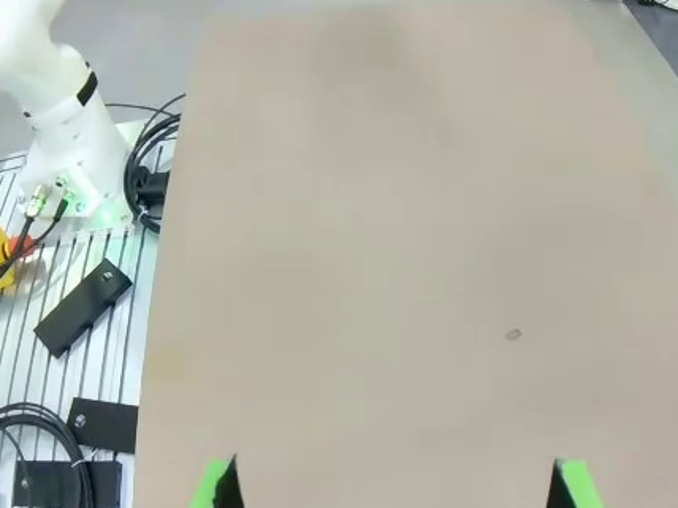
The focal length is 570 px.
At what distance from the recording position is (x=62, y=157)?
75.5cm

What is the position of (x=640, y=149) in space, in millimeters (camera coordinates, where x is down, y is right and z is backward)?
(-140, 377, -637)

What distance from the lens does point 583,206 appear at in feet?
1.93

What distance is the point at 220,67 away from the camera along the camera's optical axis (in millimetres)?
786

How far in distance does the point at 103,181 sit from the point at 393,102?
44.5 cm

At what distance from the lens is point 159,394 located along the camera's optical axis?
1.642 ft

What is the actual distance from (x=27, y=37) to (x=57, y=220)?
0.31 metres

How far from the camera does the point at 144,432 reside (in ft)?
1.57

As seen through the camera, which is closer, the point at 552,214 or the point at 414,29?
the point at 552,214

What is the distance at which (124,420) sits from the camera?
627 mm

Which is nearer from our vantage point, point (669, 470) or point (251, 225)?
point (669, 470)

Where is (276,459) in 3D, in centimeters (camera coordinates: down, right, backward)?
(17.3, -5.4, -45.5)

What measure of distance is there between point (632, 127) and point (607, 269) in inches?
9.60

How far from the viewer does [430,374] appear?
49.1 cm

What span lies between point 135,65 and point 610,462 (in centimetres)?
244.2

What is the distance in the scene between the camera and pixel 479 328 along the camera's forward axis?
51.2 centimetres

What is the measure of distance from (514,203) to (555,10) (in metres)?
0.46

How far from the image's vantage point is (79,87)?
70.0 cm

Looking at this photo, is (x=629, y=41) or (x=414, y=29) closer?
(x=414, y=29)

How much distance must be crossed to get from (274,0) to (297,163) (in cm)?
220.8

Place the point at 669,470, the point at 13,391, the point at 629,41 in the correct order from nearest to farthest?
the point at 669,470, the point at 13,391, the point at 629,41

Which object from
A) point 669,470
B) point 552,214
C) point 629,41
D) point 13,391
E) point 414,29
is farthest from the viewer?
point 629,41

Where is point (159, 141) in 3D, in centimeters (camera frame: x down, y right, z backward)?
(-18.3, -28.6, -86.3)
